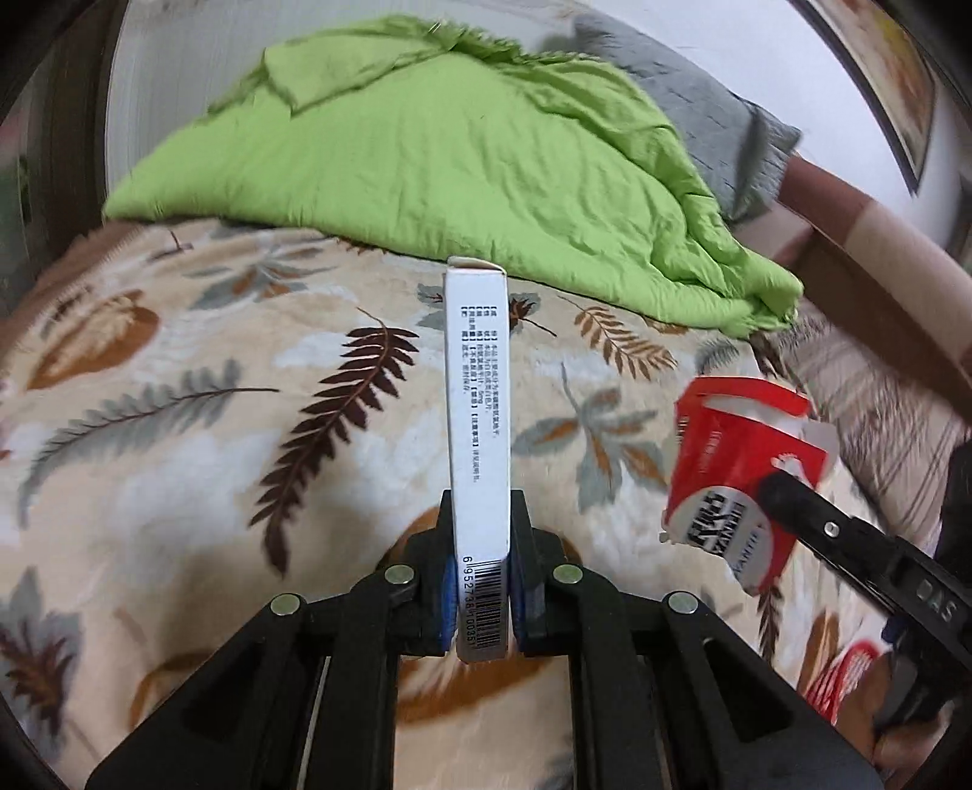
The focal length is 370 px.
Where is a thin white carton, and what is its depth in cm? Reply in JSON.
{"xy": [477, 313], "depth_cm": 7.9}
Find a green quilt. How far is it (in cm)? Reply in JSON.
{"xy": [410, 135], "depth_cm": 40.9}
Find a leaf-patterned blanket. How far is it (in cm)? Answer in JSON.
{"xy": [224, 415], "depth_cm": 20.8}
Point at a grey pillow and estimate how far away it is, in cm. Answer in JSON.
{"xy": [740, 149], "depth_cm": 62.1}
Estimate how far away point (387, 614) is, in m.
0.066
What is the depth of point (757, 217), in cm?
72.8
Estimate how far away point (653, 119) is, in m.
0.518
